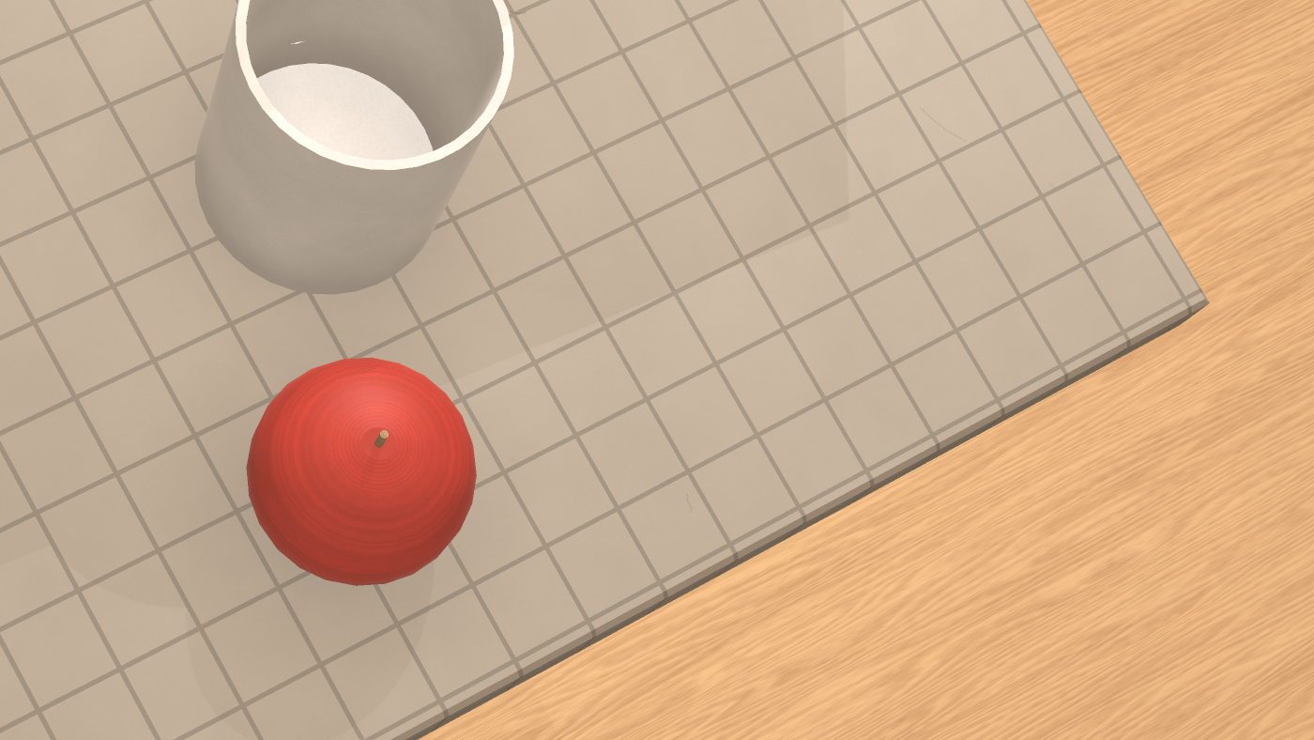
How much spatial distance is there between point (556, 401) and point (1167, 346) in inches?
33.40

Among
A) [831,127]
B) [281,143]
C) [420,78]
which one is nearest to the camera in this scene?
[281,143]

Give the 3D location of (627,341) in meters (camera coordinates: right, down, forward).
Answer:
(-0.010, -0.009, 0.958)

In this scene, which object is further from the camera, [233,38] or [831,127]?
[831,127]

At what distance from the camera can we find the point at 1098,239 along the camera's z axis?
1012 mm

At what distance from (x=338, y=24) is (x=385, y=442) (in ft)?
0.481

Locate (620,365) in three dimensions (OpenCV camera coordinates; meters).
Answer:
(-0.012, -0.001, 0.955)

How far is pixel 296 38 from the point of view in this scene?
0.930 metres

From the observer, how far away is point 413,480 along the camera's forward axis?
2.828 feet

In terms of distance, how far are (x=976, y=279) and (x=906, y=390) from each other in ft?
0.160

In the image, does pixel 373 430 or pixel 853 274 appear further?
pixel 853 274

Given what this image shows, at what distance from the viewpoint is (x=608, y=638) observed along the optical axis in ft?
5.216

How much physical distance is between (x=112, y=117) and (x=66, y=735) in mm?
198

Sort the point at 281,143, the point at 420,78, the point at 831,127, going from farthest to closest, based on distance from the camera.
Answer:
the point at 831,127 > the point at 420,78 > the point at 281,143

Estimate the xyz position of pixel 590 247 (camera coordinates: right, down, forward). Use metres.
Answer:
(-0.022, -0.040, 0.965)

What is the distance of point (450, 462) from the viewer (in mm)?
871

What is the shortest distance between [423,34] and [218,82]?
2.80 inches

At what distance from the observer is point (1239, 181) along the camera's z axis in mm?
1771

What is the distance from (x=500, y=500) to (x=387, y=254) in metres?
0.086

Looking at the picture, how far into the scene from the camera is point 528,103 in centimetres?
97.4

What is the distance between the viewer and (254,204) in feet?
2.907

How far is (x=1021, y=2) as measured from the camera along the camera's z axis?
40.64 inches
